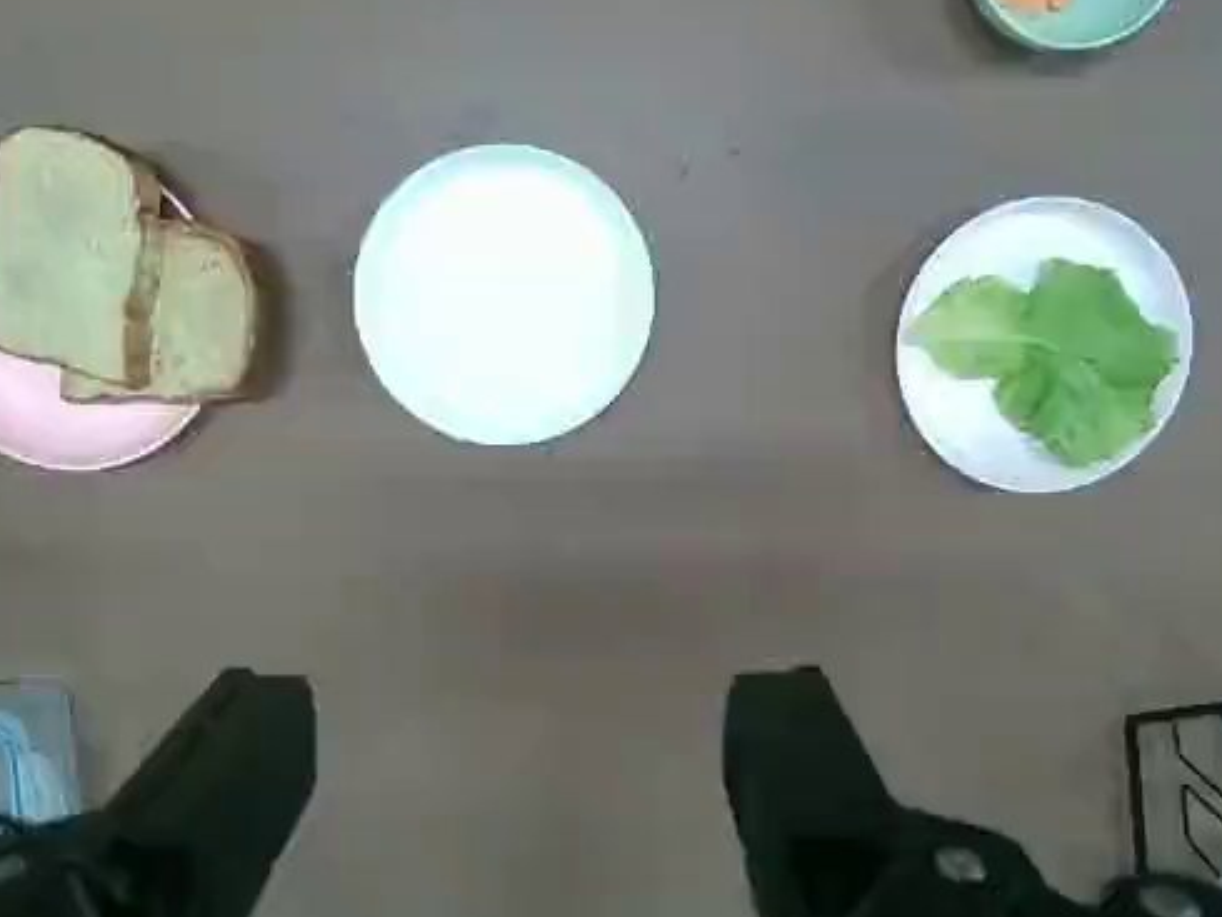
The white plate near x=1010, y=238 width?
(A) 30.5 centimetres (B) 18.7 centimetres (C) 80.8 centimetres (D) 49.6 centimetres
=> B
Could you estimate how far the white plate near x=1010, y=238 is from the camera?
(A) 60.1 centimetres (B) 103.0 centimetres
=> A
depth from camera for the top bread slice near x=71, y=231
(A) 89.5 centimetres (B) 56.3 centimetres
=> B
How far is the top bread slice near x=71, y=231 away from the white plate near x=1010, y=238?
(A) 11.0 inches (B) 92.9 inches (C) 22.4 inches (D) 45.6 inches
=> C
